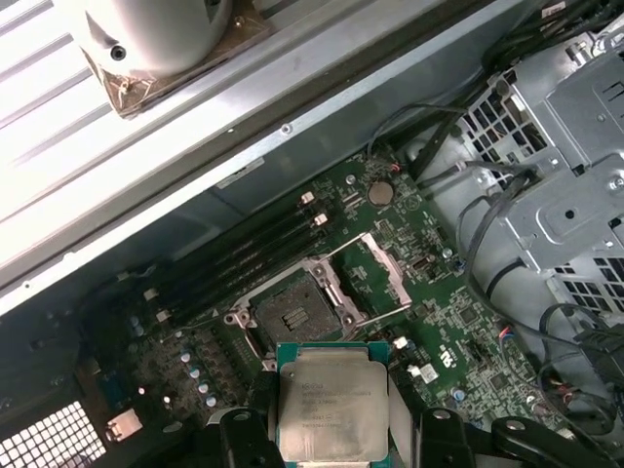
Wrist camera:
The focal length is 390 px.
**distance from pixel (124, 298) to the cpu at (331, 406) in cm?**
23.7cm.

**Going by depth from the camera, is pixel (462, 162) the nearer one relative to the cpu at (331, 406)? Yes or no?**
No.

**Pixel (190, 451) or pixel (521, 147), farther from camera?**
Pixel (521, 147).

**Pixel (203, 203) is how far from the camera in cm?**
23.3cm.

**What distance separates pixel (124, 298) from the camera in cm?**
32.1cm.

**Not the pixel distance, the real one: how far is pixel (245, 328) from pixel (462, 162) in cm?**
23.2cm.

